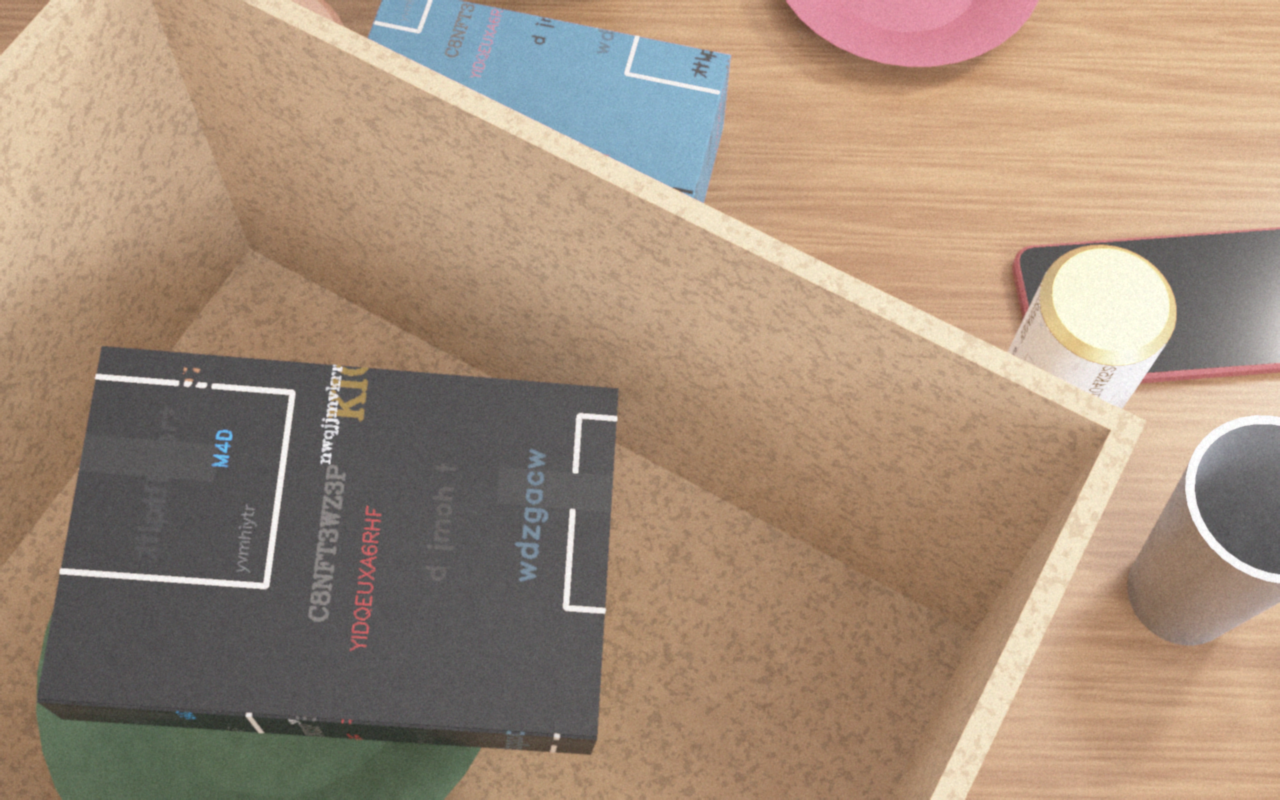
Along the camera's viewing axis, the spot at (102,303) is 68.9 cm out.
Along the camera's viewing axis, the book near (336,554) is 56.1 cm out.
Along the camera's viewing axis, the cup near (1239,516) is 69.3 cm out.
Along the camera's viewing axis, the spot at (833,725) is 69.3 cm out.
Along the camera's viewing axis, the spot at (365,613) is 55.5 cm out.
Along the camera's viewing axis, the spot at (227,251) is 76.7 cm out.
